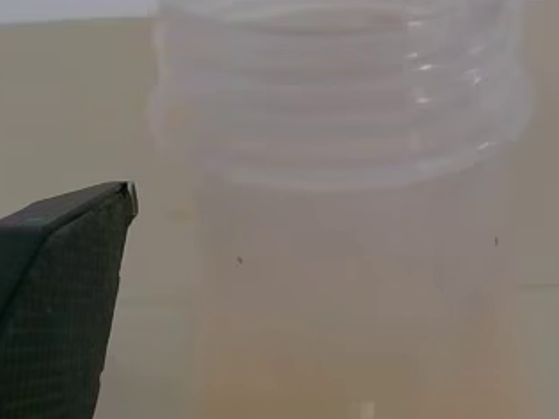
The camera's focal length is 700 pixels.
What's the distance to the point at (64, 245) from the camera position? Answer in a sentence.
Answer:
The camera is separated from the point at (64, 245) by 75 millimetres.
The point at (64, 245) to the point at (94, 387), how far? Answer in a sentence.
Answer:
In the real scene, the point at (64, 245) and the point at (94, 387) are separated by 21 millimetres, point to point.
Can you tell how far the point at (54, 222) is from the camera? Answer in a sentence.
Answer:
The point at (54, 222) has a depth from the camera of 79 millimetres.
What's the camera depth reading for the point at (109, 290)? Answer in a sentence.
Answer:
The camera is separated from the point at (109, 290) by 91 millimetres.
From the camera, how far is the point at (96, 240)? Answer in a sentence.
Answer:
The image puts the point at (96, 240) at a depth of 86 millimetres.
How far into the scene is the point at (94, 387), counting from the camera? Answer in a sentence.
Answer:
The distance between the lens and the point at (94, 387) is 88 millimetres.
